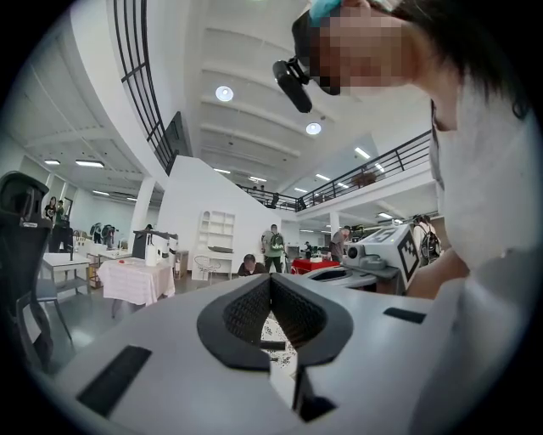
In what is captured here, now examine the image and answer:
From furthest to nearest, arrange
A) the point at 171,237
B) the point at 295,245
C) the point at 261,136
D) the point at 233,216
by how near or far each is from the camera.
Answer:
the point at 295,245 → the point at 261,136 → the point at 233,216 → the point at 171,237

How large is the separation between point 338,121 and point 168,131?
682.7 centimetres

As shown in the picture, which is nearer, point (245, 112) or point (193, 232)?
point (193, 232)

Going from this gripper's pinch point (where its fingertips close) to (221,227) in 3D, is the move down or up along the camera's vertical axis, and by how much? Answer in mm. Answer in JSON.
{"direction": "down", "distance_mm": 315}

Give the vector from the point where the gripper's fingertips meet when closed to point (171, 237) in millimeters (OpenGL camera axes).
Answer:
(-2225, -467, -2344)

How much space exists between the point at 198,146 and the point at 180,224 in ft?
13.55

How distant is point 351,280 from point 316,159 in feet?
21.61

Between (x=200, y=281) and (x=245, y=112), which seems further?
(x=245, y=112)

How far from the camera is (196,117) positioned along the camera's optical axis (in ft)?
12.53

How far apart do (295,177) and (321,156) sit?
6.603 ft

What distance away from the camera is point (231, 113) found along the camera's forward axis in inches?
164.23

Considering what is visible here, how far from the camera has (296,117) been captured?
14.402ft

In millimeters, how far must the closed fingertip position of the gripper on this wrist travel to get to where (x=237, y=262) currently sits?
3742

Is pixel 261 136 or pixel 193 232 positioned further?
pixel 261 136

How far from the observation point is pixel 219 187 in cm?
378.1

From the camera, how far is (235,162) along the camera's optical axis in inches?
269.65

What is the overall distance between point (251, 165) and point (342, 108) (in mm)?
5253

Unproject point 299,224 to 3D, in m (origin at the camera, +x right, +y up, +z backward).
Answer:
(1.676, -0.577, -7.064)

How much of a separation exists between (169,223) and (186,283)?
180.1 cm

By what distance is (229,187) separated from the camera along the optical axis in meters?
3.91

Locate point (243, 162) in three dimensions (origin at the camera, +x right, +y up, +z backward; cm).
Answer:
(-147.3, 291.9, -684.6)

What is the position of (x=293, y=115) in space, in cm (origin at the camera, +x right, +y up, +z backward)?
(95.0, 395.4, -430.1)

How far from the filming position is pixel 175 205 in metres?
3.20

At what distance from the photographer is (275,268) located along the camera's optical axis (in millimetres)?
3796

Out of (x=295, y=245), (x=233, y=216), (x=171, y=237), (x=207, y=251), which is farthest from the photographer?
(x=295, y=245)

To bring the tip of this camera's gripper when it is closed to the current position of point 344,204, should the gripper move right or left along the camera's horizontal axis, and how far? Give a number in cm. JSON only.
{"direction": "right", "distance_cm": 256.0}

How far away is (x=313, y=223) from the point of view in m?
7.09
